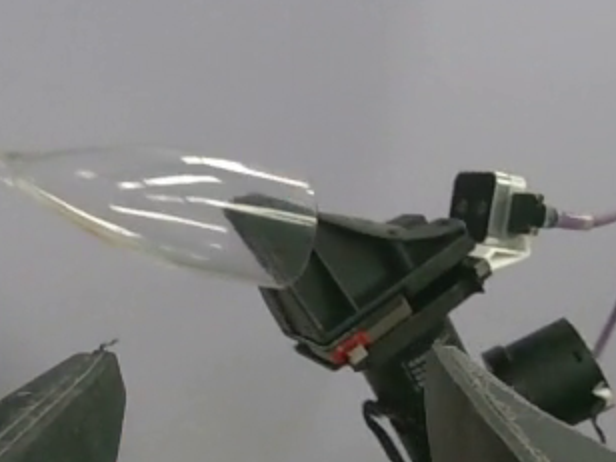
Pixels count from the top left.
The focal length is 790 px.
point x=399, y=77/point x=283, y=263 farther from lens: Point x=399, y=77.
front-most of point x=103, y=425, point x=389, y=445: Point x=103, y=425.
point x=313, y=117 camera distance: 34.1 inches.
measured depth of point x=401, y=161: 33.8 inches.
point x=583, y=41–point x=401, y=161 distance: 8.7 inches.
